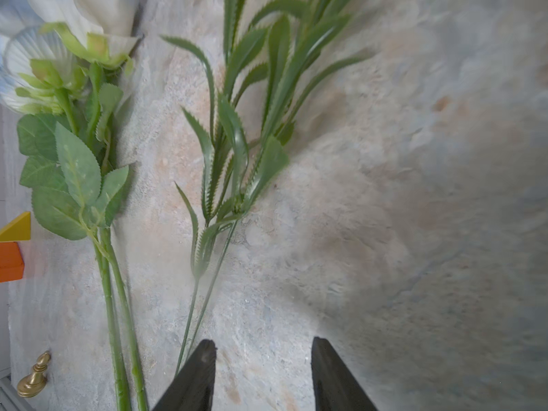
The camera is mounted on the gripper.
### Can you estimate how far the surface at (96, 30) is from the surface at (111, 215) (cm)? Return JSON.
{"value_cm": 13.3}

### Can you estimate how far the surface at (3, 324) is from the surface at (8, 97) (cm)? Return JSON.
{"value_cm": 48.8}

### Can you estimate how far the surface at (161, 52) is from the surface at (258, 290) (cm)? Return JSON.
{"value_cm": 18.5}

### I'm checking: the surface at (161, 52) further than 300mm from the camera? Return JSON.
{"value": false}

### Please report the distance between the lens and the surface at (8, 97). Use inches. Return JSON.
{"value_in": 7.8}

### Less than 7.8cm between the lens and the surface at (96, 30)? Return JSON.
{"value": false}

